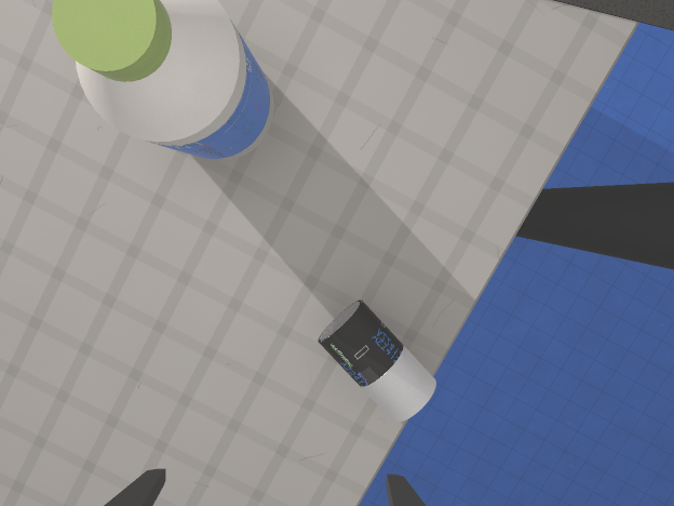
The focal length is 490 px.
Say the depth of the bottle at 167,70. Tell me briefly.
Somewhere near 0.159 m.
farther from camera: the surface at 8,385 or the surface at 669,47? Tell me briefly.
Looks like the surface at 669,47.
depth of the battery at 378,361
Tell me briefly.
About 0.254 m from the camera.
From the camera, how far is the surface at 71,155? Tell me briefly.
Maybe 0.276 m.
